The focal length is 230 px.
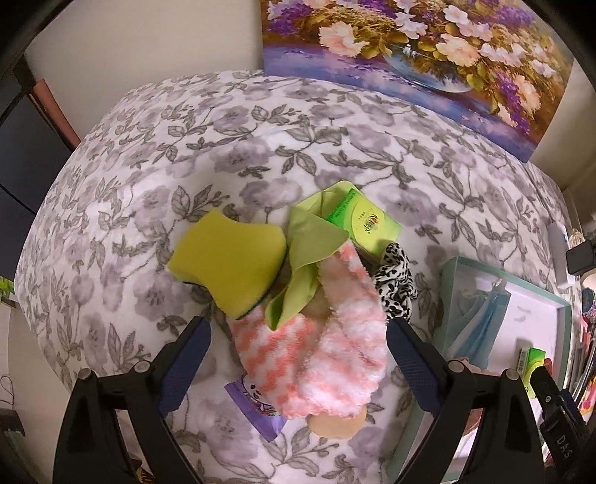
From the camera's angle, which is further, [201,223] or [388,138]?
[388,138]

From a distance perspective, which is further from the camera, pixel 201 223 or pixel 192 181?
pixel 192 181

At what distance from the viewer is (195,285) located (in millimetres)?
213

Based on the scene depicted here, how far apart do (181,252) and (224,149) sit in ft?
0.50

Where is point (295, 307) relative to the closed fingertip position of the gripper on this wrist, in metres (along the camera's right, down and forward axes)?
(-0.001, 0.002, 0.028)

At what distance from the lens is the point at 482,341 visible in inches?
5.99

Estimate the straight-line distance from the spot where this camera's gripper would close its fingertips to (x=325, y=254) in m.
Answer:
0.05

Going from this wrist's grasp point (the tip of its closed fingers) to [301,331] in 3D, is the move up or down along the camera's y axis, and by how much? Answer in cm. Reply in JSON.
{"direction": "down", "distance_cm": 2.2}

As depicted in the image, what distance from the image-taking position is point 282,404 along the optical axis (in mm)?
131

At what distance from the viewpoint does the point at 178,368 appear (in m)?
0.07

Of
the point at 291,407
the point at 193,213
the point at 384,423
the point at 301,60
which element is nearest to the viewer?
the point at 291,407

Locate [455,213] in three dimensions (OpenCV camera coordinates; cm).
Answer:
(19.6, -5.2, 23.1)

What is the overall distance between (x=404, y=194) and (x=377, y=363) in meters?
0.19

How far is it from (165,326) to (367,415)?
21.4 cm

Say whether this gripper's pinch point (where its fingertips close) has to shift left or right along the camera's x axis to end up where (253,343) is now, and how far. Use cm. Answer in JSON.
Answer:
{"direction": "left", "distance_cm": 3.2}

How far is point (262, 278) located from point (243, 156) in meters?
0.18

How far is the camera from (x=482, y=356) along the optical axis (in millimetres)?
148

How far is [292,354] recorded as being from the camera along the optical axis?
15.4 cm

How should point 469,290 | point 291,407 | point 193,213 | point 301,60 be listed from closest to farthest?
point 291,407, point 469,290, point 193,213, point 301,60

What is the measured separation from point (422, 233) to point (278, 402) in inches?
8.47

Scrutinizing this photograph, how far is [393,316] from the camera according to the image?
0.512 ft

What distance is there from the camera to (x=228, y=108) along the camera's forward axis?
31.6 centimetres

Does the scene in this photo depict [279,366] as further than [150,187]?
No

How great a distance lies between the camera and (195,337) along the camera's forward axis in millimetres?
92

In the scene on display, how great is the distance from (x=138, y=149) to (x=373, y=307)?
1.403 ft

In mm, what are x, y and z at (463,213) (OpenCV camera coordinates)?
(211, -53, 231)

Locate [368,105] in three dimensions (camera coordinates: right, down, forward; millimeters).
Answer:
(119, -249, 306)
